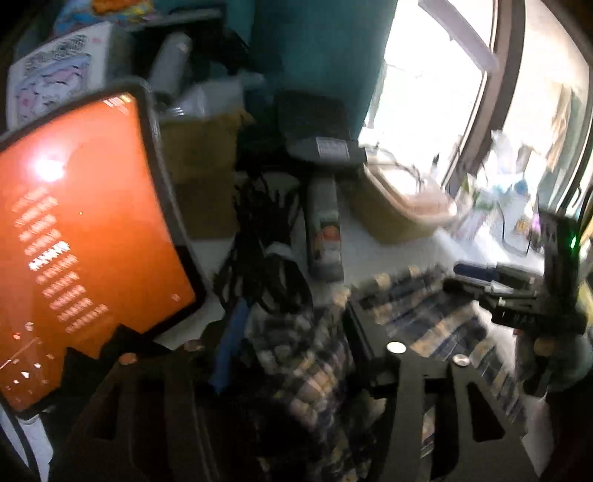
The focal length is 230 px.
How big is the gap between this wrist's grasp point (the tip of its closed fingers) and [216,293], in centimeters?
7.6

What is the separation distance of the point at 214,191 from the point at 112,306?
0.117 metres

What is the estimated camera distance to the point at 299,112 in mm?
217

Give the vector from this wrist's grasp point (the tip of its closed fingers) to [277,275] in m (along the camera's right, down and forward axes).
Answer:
(-0.014, -0.009, 0.057)

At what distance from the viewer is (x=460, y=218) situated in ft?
0.967

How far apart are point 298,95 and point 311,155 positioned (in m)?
0.109

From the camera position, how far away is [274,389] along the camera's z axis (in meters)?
0.079

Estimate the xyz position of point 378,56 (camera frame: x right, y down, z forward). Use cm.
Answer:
(10.3, -22.8, 19.2)

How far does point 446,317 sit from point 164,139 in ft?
0.839

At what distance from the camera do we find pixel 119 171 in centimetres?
9.9

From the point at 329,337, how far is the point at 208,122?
0.150 meters

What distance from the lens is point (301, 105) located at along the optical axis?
223 mm

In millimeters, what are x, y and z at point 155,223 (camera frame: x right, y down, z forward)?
(-87, -13, 123)

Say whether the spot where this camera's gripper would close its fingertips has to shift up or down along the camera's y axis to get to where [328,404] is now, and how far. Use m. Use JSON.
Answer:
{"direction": "down", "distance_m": 0.034}

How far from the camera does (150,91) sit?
3.83 inches

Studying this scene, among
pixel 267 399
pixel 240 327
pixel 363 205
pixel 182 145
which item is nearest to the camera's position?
pixel 267 399

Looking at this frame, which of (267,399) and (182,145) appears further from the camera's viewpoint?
(182,145)

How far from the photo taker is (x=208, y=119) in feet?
0.422

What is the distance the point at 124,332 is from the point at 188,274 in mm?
62

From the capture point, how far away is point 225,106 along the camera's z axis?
5.45 inches

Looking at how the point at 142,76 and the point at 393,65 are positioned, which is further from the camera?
the point at 393,65

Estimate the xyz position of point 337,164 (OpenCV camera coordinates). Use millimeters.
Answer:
(38, -72, 193)

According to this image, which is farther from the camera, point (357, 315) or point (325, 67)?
point (325, 67)

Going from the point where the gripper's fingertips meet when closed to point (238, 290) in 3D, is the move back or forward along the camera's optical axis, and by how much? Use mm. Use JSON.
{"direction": "forward", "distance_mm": 49}

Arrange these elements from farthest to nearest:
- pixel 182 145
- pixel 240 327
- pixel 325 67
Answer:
pixel 325 67
pixel 182 145
pixel 240 327

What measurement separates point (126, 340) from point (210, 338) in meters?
0.074

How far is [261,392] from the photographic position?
0.077 meters
